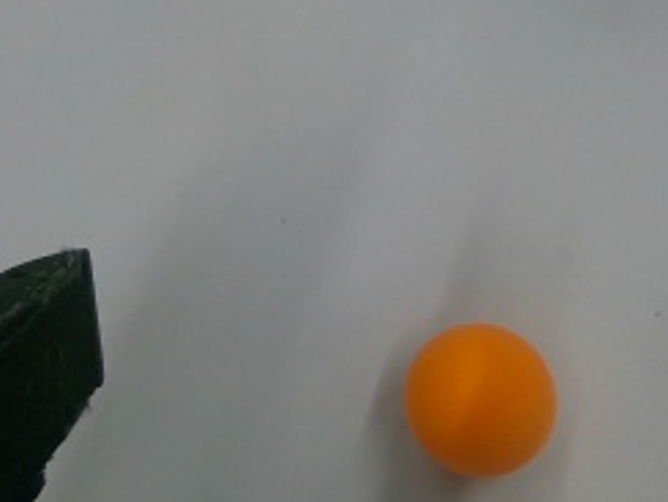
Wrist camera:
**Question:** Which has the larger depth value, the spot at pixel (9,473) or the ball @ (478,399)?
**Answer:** The ball @ (478,399).

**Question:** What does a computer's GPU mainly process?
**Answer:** Graphics and parallel calculations

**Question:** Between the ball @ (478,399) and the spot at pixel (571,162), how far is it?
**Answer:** About 4.0 inches.

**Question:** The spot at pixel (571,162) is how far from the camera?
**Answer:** About 8.2 inches.

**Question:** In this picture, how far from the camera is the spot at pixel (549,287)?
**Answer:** About 7.6 inches.

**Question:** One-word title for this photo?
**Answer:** Sphere

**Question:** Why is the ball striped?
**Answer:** It isn't striped; it's plain.

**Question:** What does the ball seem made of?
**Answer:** Probably smooth plastic

